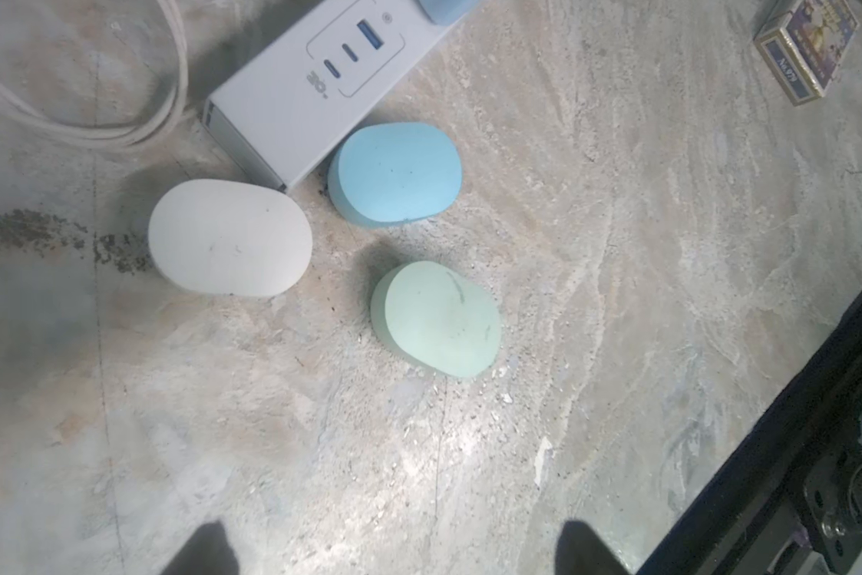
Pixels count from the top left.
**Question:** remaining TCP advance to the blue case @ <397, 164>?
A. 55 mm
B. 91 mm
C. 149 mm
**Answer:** C

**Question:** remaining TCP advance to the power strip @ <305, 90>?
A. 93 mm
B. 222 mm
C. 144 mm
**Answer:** C

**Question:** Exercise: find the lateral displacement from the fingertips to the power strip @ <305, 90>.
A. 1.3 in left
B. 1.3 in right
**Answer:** A

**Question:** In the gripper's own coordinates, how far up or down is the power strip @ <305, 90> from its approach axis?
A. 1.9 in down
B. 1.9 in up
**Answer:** B

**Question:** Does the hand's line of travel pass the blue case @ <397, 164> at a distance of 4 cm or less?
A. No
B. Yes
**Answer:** B

